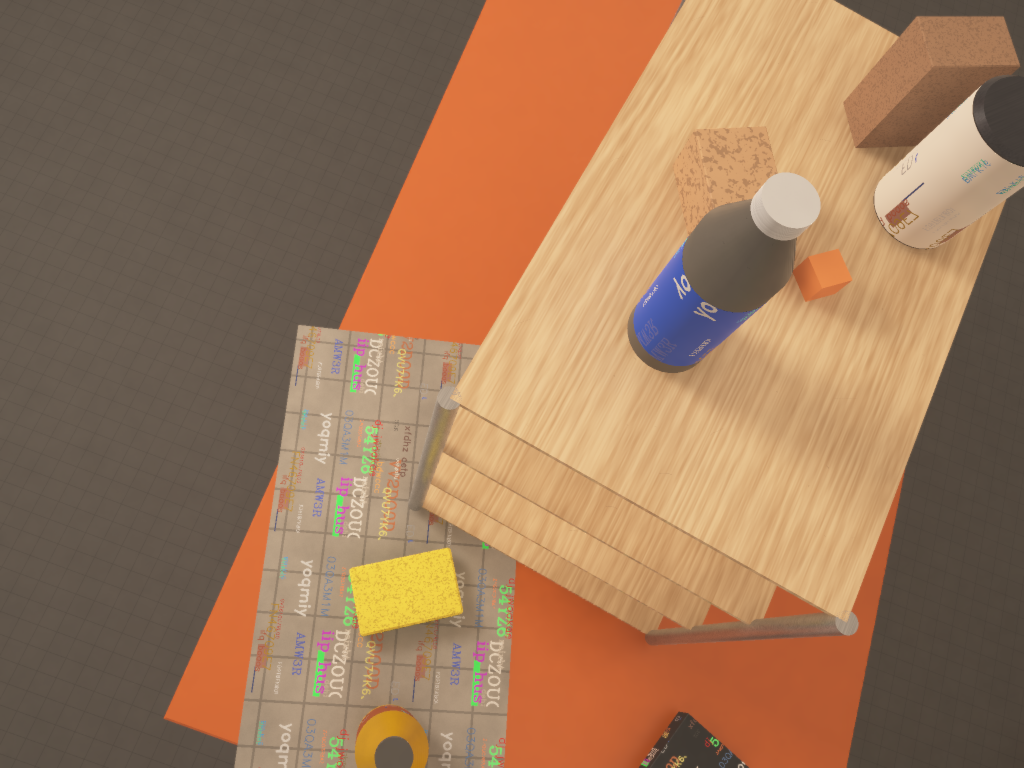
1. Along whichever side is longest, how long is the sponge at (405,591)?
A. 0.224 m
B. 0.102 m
B
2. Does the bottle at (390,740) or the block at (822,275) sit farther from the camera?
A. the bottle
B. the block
A
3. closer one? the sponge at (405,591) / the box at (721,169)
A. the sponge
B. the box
B
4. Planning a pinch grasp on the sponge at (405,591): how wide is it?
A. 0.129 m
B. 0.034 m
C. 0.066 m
C
